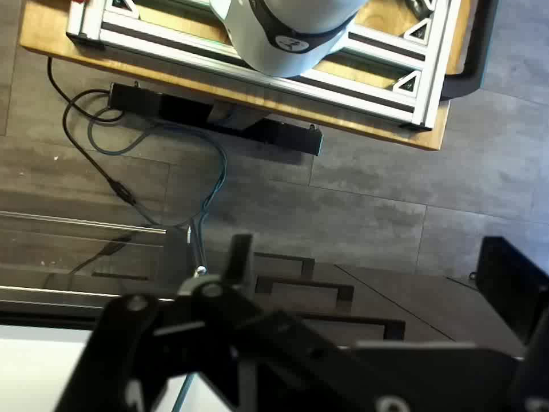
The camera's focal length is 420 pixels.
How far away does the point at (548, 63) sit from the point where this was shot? roughly 184.2 cm
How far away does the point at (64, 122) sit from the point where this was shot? roughly 140.7 cm
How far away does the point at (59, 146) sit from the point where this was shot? roughly 140.5 cm
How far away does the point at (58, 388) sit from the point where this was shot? roughly 48.2 cm
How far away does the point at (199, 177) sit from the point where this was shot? roughly 151.6 cm
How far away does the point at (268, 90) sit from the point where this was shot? roughly 62.2 cm
